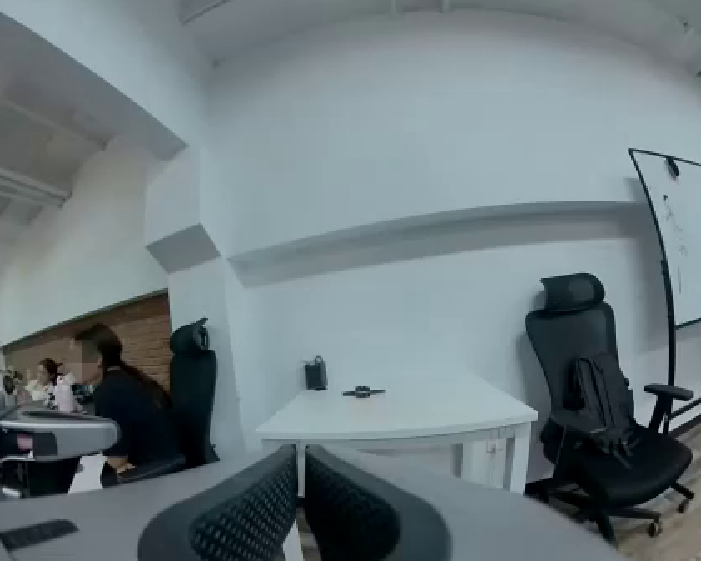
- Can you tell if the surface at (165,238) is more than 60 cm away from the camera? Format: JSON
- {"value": true}
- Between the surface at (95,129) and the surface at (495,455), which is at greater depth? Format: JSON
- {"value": "surface at (95,129)"}
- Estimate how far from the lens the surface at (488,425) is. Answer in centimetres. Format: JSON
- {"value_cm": 59}
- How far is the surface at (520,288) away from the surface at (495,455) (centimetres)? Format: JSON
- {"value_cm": 87}
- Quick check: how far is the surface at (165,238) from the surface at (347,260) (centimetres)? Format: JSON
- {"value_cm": 98}
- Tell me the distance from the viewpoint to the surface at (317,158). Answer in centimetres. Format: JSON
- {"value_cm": 129}
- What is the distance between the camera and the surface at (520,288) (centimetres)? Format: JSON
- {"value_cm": 124}
